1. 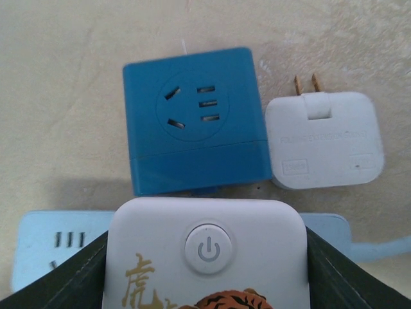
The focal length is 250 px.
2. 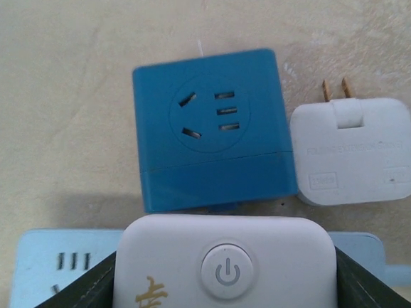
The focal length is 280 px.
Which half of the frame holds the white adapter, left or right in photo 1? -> Right.
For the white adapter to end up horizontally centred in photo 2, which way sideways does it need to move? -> Left.
